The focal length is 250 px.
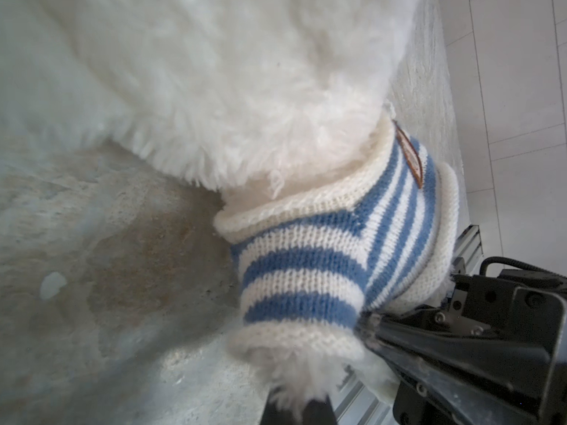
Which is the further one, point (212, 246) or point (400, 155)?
point (212, 246)

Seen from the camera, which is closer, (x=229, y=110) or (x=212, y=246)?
(x=229, y=110)

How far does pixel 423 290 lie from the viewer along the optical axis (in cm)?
11.8

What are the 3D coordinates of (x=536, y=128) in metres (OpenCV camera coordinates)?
(0.536, -0.166, 0.503)

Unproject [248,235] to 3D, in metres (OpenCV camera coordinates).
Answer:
(-0.013, 0.008, 0.091)

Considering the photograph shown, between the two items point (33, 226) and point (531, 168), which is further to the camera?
point (531, 168)

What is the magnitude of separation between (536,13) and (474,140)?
0.23m

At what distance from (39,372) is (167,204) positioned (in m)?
0.07

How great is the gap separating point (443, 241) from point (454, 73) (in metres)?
0.66

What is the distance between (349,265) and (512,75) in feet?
2.31

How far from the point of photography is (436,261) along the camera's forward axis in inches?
4.67

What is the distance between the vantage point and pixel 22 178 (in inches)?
3.77

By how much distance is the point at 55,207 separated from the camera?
0.10 meters

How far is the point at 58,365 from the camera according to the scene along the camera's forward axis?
3.71 inches

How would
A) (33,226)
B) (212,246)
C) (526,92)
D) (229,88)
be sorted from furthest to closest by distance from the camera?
1. (526,92)
2. (212,246)
3. (33,226)
4. (229,88)

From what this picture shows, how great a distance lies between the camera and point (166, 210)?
12.7cm

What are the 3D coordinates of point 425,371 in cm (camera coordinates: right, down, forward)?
(5.9, 6.2, 9.5)

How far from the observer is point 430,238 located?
0.394 ft

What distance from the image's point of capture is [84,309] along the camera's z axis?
10.1 cm

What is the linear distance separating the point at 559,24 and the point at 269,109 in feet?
2.40

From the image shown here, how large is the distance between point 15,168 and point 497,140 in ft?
2.48

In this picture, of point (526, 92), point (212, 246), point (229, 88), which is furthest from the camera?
point (526, 92)

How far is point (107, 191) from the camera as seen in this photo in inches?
4.41
